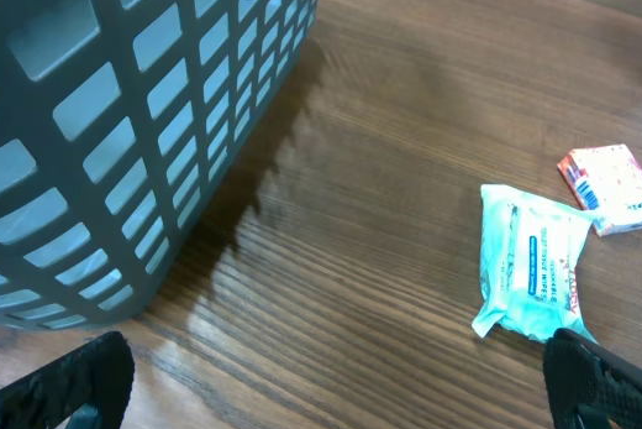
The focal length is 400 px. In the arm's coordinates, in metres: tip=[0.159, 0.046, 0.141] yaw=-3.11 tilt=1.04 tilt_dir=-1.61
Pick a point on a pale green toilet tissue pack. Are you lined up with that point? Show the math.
Pale green toilet tissue pack: at (535, 229)
Spot straight below the gripper: (303, 421)
Error right in the image: about 0.152 m
Error up in the image: about 0.118 m
Image right, in the arm's axes = (cos(yaw), sin(yaw)) = (cos(-3.11), sin(-3.11)) = (-1.000, -0.032)
Image up, in the arm's axes = (-sin(yaw), cos(yaw)) = (0.032, -1.000)
Move = error right * image right + error up * image up = 0.152 * (-1.000, -0.032) + 0.118 * (0.032, -1.000) = (-0.148, -0.123) m
Target = tip + move = (0.159, 0.046) + (-0.148, -0.123) = (0.011, -0.077) m
Length of the move = sqrt((-0.148)^2 + (-0.123)^2) = 0.192 m
Lined up (within 0.02 m)? 0.192 >= 0.02, so no
